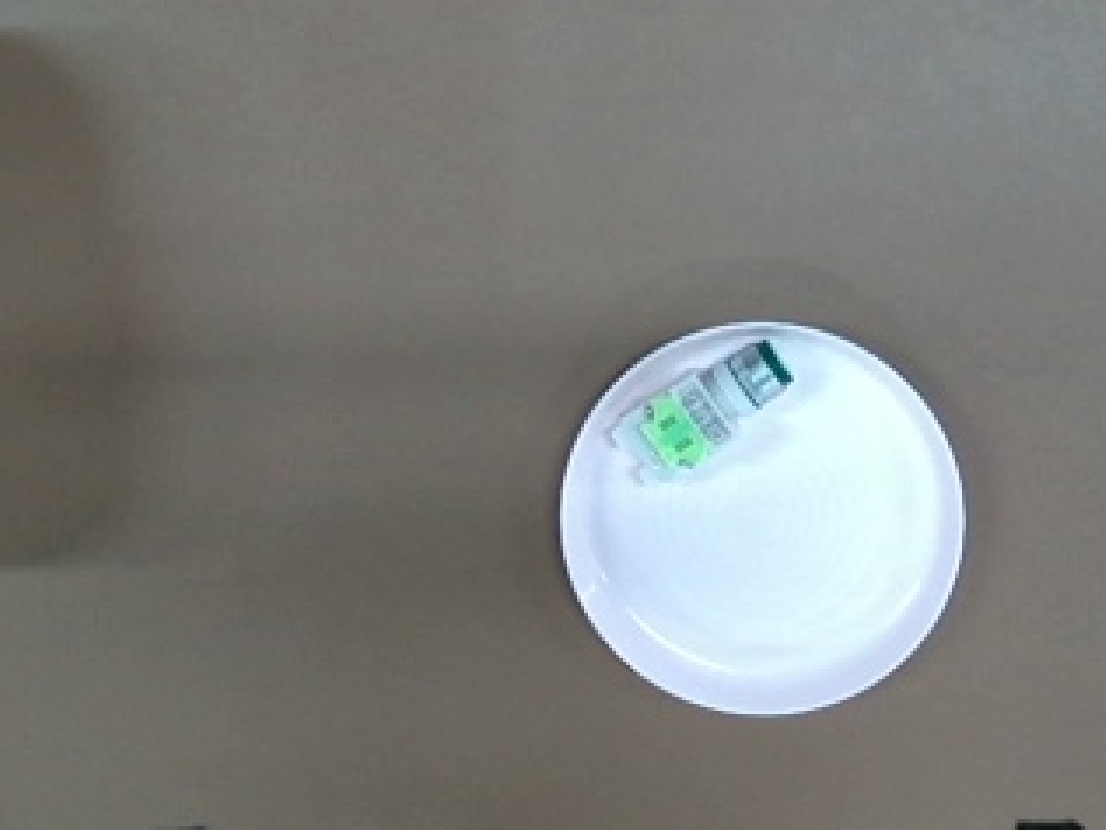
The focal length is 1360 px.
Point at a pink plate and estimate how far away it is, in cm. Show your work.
Position in the image: (768, 569)
Endpoints: (558, 520), (964, 520)
Span in pixels = 964 - 558 = 406 px
Physical span: about 18.7 cm
Distance = focal length * physical span / span in pixels = 1360 * 18.7 / 406 = 62.6 cm
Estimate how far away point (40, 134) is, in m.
0.636
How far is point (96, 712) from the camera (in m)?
0.674
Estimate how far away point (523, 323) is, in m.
0.633
